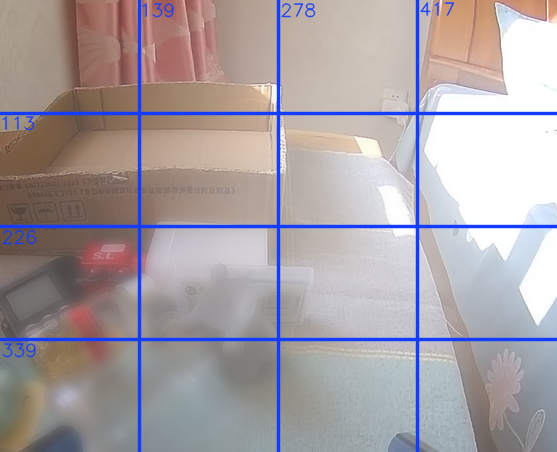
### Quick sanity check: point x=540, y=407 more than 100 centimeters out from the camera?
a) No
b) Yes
a

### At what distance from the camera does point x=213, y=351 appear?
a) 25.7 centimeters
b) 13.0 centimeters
a

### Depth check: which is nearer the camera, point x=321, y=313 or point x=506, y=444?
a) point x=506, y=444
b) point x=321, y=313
b

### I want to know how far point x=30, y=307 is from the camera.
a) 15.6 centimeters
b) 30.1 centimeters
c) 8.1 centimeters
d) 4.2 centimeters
b

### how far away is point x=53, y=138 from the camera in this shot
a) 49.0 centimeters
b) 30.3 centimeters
a

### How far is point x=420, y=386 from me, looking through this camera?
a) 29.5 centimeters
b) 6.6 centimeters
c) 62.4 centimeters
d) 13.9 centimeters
a

